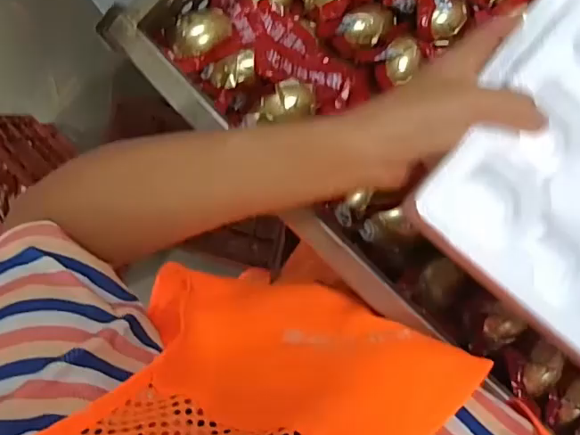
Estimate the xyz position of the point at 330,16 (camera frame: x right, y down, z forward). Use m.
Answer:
(0.033, -0.178, 0.465)

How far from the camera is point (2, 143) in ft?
3.63

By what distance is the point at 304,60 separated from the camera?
0.48 m

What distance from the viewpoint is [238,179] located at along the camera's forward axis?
0.32 metres

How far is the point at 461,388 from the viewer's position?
30.0cm

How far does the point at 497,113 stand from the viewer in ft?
0.94

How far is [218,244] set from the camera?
4.241ft

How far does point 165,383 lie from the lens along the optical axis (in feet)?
0.91

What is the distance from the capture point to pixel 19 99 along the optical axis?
1.58 m

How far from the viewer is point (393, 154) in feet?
0.99
